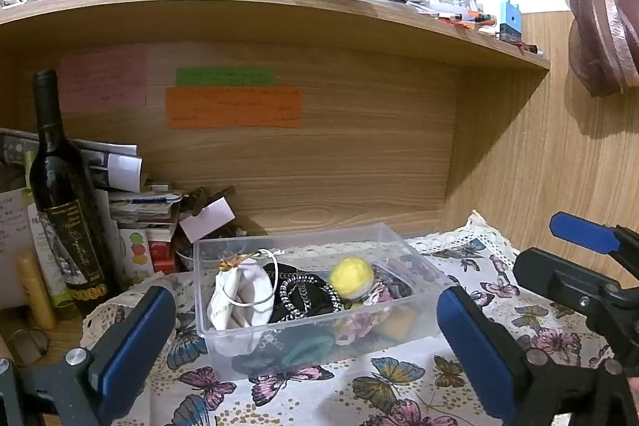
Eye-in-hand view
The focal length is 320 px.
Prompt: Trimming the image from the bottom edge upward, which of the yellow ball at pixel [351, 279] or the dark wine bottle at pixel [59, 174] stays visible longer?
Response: The dark wine bottle

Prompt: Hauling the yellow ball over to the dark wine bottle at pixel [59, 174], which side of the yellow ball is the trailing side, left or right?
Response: Right

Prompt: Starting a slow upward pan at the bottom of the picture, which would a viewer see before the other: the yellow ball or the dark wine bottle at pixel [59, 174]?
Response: The yellow ball

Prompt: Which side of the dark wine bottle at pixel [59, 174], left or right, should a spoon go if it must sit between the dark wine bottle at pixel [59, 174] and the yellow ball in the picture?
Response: Right

